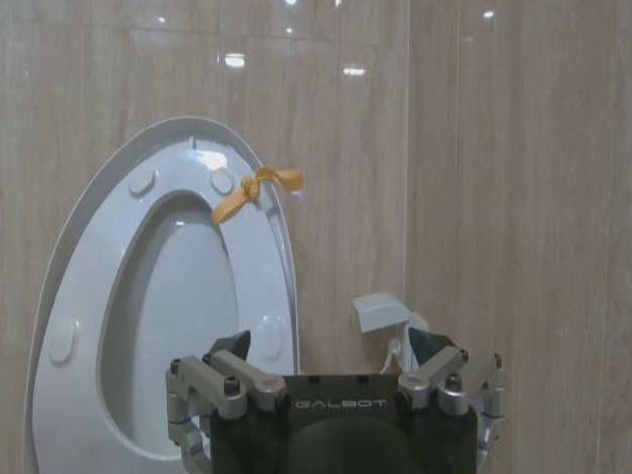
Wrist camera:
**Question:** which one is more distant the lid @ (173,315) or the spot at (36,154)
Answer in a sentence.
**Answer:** The farther one is the spot at (36,154).

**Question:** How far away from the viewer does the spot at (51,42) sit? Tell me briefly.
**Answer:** Roughly 76.1 centimeters from the viewpoint.

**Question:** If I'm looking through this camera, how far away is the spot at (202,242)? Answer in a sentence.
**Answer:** That's 54.3 centimeters.

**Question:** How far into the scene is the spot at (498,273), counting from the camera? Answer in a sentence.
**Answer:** The spot at (498,273) sits about 47.7 centimeters away.

